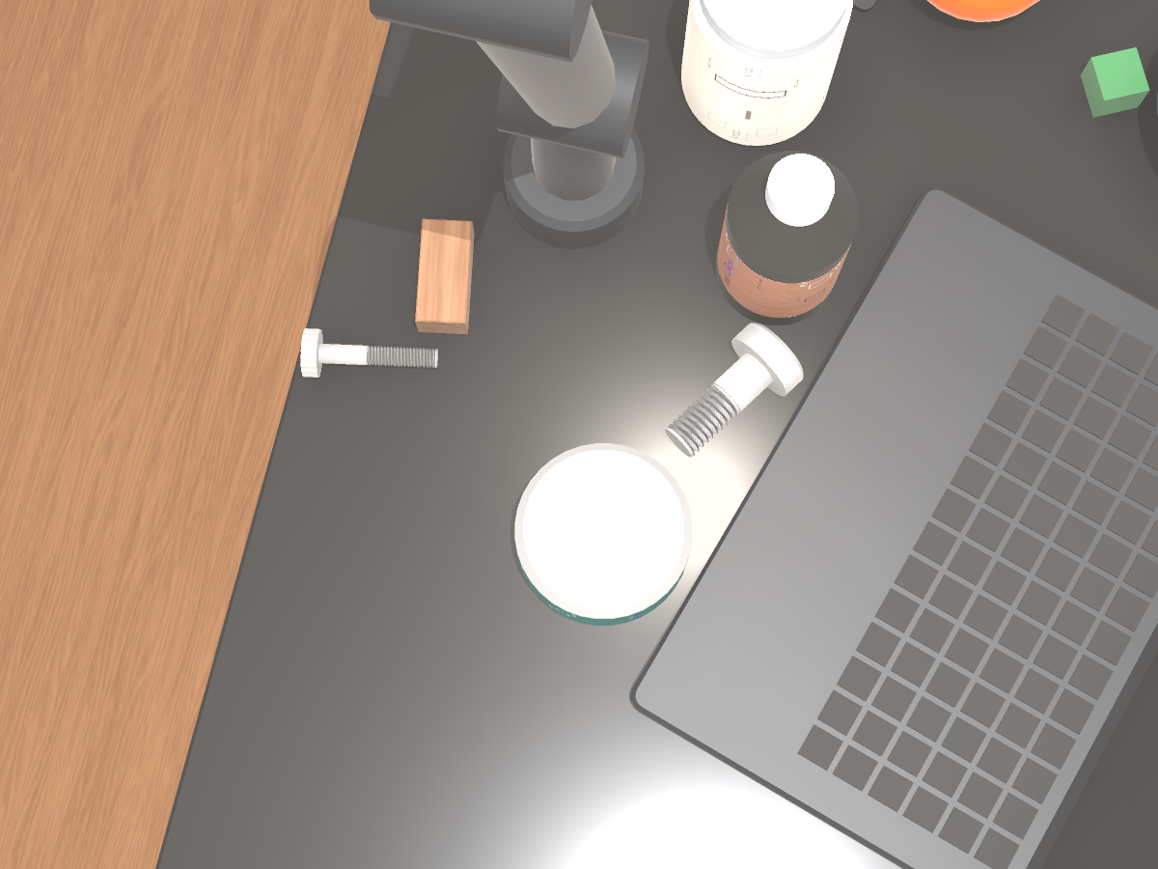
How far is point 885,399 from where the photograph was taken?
1.035 m

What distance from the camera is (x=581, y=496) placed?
1002mm

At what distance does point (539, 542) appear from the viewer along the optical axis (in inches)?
39.26

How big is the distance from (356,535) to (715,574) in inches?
6.98

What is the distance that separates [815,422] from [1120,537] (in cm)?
15.8

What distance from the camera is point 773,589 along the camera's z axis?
101.5 cm

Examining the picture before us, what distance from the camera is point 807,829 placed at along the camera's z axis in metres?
1.003

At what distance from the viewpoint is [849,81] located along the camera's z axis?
42.65 inches

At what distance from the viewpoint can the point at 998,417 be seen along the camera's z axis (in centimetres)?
103.2

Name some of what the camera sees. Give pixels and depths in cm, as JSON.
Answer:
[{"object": "laptop", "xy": [949, 570], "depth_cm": 101.7}, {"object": "block", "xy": [445, 276], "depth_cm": 103.9}]

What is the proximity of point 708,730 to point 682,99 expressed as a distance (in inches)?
12.73

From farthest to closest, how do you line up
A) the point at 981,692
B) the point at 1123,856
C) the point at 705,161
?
the point at 705,161
the point at 981,692
the point at 1123,856

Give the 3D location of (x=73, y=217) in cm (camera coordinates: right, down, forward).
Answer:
(-42.5, -18.2, 176.7)

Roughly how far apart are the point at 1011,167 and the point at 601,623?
0.316m

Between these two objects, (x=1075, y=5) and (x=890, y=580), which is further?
(x=1075, y=5)

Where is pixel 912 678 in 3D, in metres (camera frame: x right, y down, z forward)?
(0.160, 0.117, 1.005)

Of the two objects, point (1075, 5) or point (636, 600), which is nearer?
point (636, 600)

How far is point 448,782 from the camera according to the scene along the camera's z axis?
1.008 m
